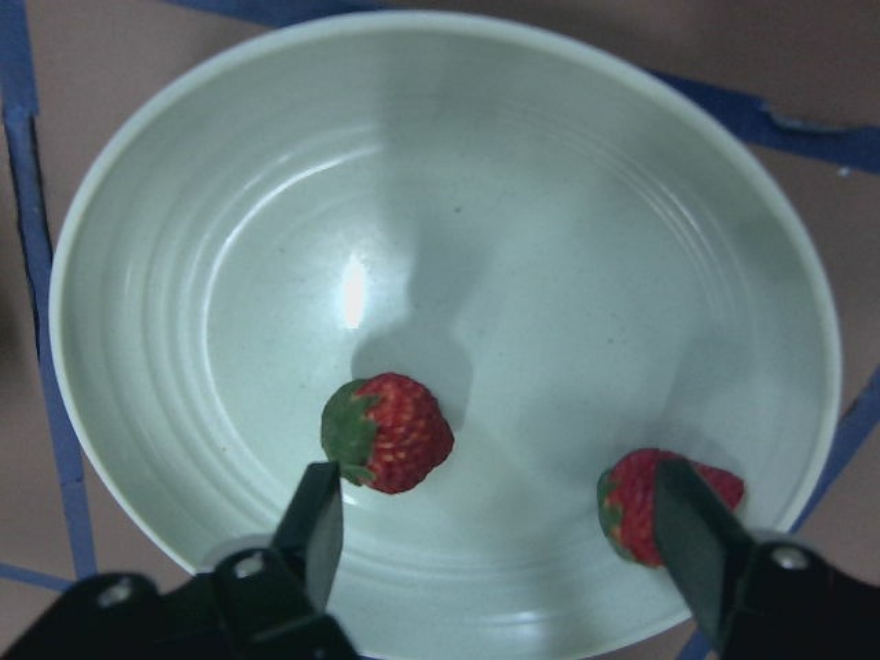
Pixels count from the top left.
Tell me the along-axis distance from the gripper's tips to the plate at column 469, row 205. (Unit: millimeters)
6 mm

